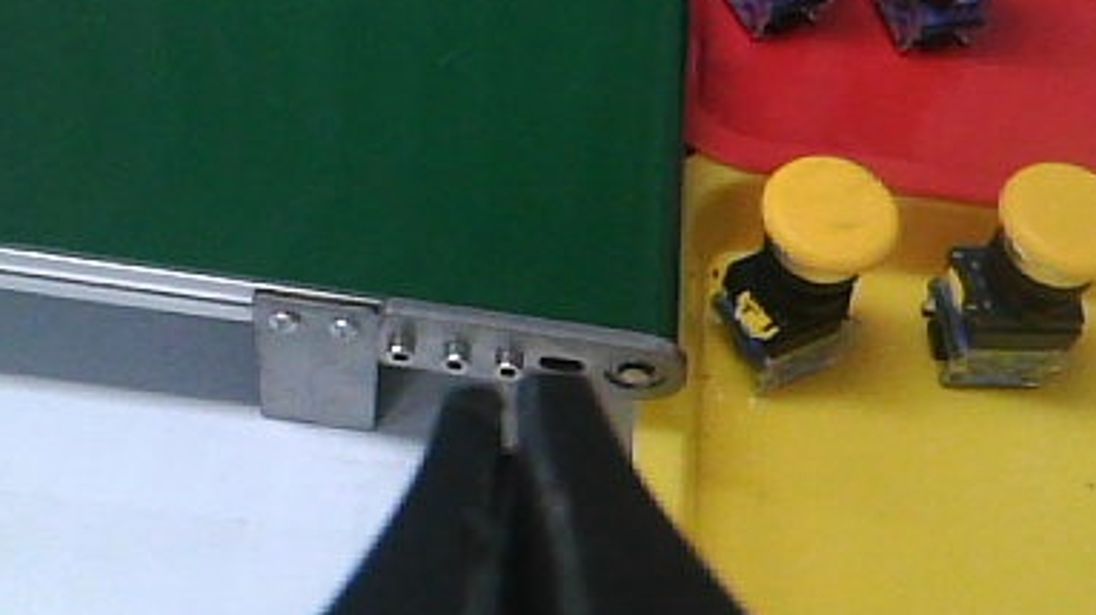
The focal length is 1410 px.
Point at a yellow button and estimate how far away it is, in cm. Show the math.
Pixel: (825, 210)
Edges: (802, 160), (858, 273)
Apparent size = √((858 − 802)² + (273 − 160)²) = 126 px
Physical size ≈ 3.5 cm
Distance from the camera = focal length × physical size ÷ apparent size = 1410 × 3.5 ÷ 126 = 39.2 cm
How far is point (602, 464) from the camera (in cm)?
9.6
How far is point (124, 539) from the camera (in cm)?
38.7
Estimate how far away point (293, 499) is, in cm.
40.0
